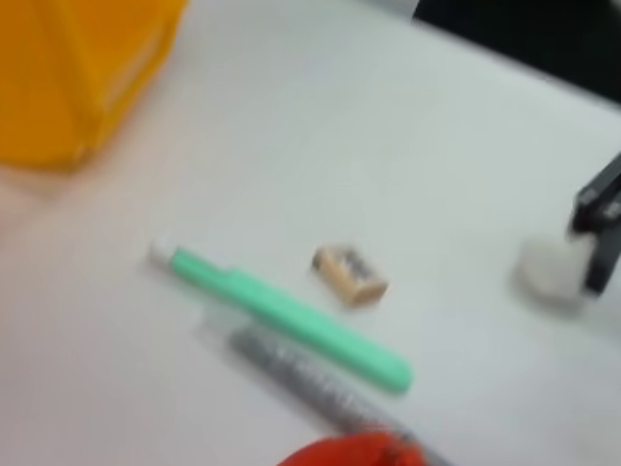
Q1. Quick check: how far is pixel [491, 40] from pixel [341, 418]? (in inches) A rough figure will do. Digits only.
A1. 48

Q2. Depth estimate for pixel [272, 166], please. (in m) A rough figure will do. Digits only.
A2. 0.55

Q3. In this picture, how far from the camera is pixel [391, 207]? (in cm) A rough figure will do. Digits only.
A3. 55

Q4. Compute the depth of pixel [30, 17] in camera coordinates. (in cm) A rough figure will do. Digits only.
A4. 41

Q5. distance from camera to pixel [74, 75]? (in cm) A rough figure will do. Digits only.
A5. 42

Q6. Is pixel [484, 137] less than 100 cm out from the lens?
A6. Yes

